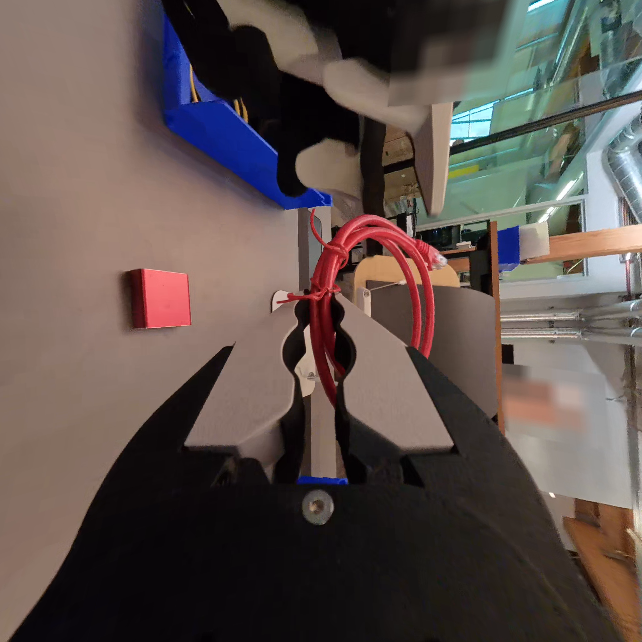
> What's the distance to the switch at (159, 299) from the camera position?
about 1.0ft
> Pixel (565, 151) closer than pixel (204, 352)? Reply YES or NO.
NO
> Distance of pixel (610, 358) from the lens?
about 11.4ft
> Now determine: pixel (406, 184) or pixel (91, 480), which is farther from the camera?
pixel (406, 184)
> What distance is pixel (435, 290) from the camera at?
about 1.7ft
> So how far away from us is pixel (562, 477) in this picture?
about 12.0ft
